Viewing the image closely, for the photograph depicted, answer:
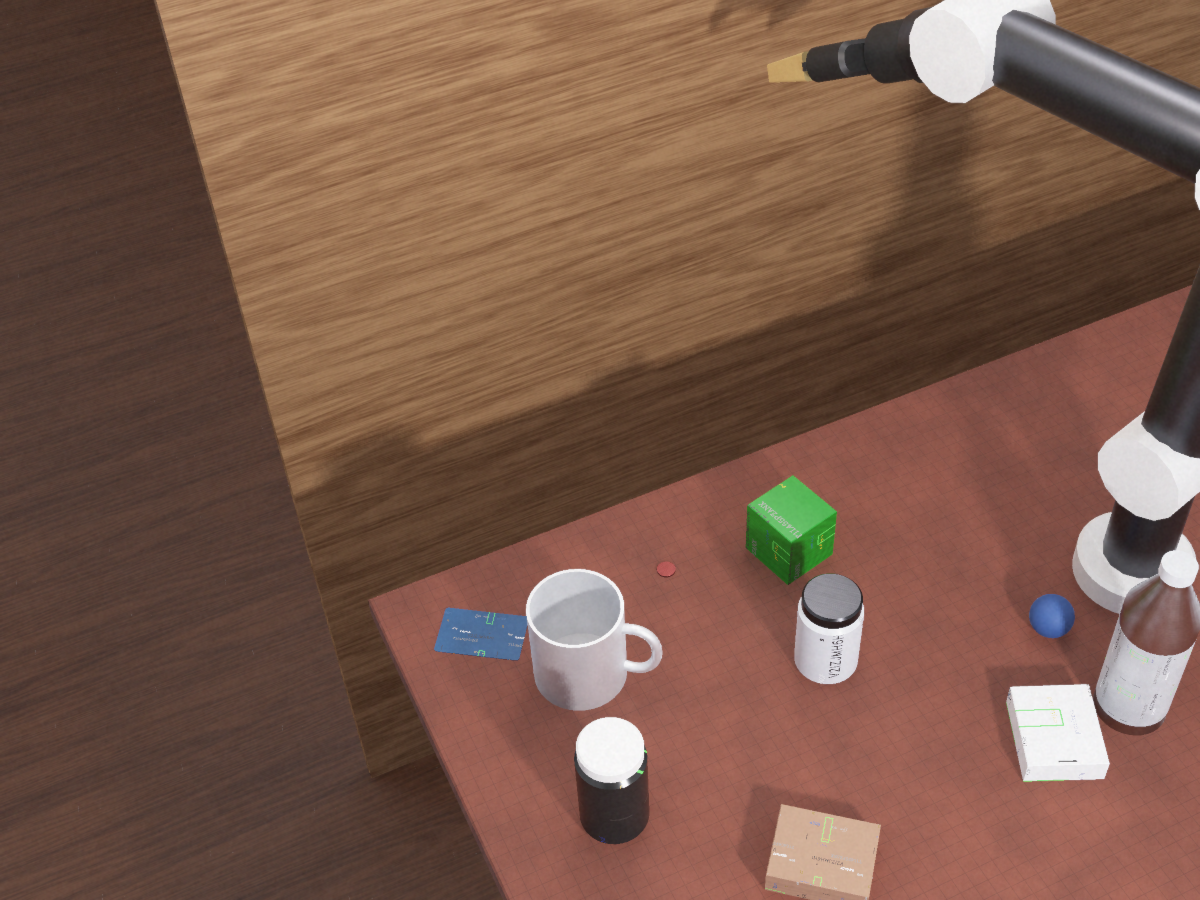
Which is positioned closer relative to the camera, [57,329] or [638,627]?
[638,627]

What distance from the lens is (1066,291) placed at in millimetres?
2335

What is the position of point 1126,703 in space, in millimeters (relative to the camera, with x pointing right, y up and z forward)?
(478, -230, 1454)

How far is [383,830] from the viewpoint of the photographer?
2341mm

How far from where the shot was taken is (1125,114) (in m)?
1.289

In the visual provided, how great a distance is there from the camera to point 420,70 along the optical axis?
1.602 m

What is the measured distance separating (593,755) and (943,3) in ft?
2.357

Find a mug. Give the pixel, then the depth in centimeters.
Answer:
[579,621], 156.9 centimeters

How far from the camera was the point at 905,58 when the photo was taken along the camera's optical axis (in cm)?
146.2

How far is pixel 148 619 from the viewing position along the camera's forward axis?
2.622m

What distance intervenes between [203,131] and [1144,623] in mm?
979

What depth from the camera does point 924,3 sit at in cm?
183.5

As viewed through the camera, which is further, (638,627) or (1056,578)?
(1056,578)

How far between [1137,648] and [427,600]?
68.3cm

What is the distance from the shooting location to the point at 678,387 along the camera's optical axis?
82.75 inches

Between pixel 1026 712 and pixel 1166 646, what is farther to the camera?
pixel 1026 712

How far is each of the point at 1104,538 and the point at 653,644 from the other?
47.0 cm

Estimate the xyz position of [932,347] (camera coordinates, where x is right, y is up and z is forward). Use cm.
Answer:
(47.4, 14.6, 228.5)
